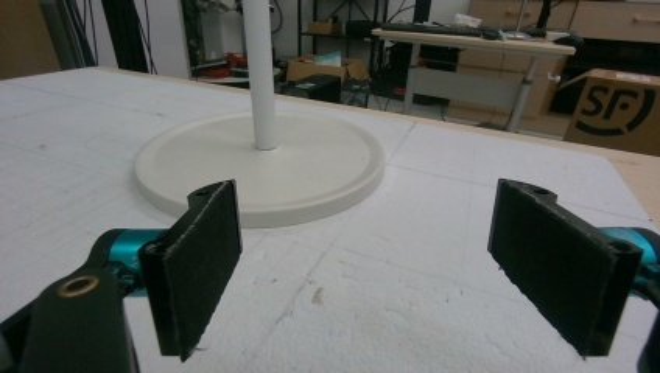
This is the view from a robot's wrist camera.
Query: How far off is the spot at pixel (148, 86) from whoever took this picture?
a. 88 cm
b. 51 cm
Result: b
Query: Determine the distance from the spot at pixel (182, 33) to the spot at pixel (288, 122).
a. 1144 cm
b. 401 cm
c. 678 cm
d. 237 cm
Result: d
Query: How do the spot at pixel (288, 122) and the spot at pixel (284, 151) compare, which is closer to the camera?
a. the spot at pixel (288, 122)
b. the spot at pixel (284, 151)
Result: b
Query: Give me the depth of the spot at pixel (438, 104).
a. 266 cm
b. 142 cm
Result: a
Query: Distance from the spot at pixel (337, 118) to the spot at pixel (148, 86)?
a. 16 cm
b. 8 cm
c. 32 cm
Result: c
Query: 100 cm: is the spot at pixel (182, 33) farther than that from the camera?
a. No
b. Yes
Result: b
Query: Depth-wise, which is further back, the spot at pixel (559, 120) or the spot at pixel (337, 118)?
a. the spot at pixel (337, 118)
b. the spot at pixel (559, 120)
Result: b
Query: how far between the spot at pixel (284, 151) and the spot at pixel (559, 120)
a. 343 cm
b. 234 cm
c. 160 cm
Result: b
